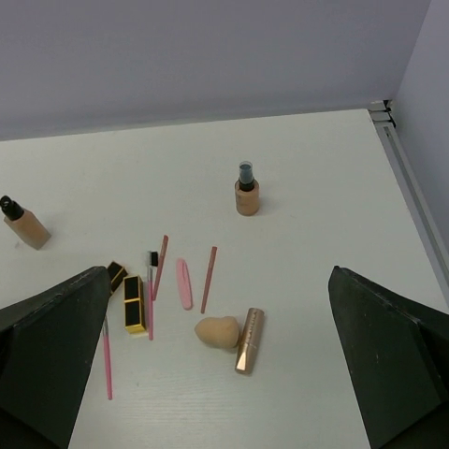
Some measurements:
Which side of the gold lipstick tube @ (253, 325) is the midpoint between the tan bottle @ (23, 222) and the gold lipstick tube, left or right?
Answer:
left
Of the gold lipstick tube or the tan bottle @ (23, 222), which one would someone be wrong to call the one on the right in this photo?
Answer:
the tan bottle
